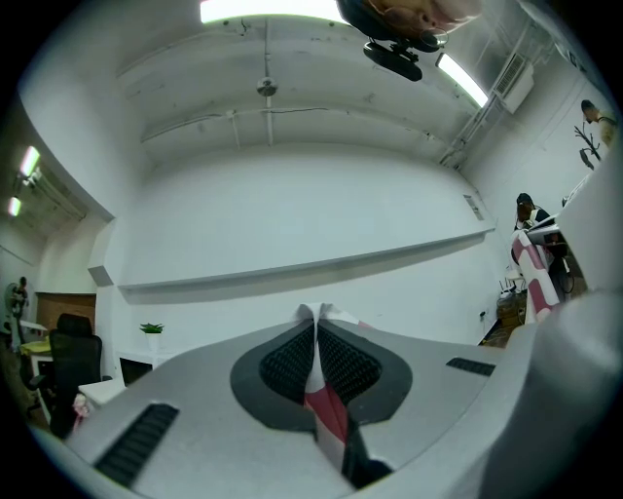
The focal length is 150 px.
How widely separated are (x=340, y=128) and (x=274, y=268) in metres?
1.80

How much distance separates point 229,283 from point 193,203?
81.8cm

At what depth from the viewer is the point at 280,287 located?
1.05 meters

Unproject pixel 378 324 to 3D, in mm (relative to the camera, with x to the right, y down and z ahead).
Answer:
(513, 589, 1011)

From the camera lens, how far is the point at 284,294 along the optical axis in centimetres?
103.0

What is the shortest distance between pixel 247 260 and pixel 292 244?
0.33 meters

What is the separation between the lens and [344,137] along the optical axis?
1619 millimetres

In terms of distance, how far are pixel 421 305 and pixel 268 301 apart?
1325 mm

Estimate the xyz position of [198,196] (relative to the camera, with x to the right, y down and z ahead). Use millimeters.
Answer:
(-1063, -486, 1120)

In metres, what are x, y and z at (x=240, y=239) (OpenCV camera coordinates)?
(-0.521, -0.067, 1.005)

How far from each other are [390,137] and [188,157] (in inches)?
107.56

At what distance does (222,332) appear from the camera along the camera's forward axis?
2.834 ft

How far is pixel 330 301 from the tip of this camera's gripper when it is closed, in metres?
1.01

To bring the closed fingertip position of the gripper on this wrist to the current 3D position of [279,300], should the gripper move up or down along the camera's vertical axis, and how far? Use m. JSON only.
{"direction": "down", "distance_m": 0.324}

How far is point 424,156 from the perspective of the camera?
1955 mm

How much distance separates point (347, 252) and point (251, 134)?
1.68 m

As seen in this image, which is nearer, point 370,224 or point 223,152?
point 370,224

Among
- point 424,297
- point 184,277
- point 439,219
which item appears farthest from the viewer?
point 439,219

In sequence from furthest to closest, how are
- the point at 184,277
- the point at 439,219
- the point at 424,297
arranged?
the point at 439,219 → the point at 424,297 → the point at 184,277

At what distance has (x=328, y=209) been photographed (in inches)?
47.41

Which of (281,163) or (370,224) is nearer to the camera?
(370,224)

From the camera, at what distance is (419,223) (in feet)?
4.23

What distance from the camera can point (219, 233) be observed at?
1.00 metres

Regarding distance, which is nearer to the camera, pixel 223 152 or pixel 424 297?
pixel 424 297

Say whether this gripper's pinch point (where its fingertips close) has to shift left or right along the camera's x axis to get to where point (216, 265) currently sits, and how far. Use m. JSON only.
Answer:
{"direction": "left", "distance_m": 0.671}

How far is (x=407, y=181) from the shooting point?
1.56 metres

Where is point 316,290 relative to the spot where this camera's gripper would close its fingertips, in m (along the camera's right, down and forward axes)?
(0.026, 0.265, 0.959)
